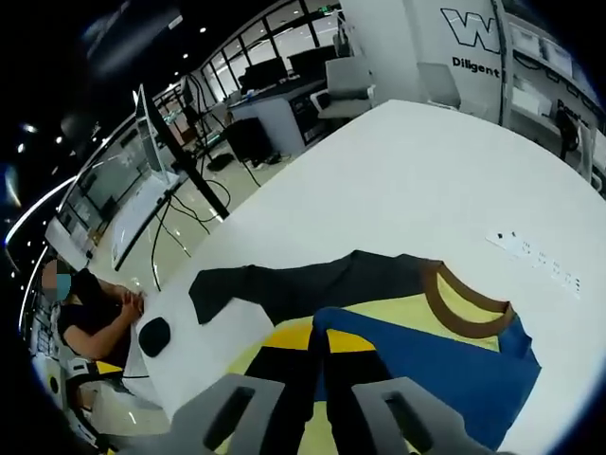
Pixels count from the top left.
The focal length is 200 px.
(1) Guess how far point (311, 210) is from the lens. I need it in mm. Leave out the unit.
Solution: 354
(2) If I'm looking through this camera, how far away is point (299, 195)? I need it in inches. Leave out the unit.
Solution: 15.4
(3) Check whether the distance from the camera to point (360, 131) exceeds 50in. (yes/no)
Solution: no
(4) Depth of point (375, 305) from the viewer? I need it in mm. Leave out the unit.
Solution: 219
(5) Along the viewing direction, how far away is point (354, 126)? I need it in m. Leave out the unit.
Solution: 0.548
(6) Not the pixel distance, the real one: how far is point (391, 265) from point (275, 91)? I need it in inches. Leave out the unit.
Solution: 86.7
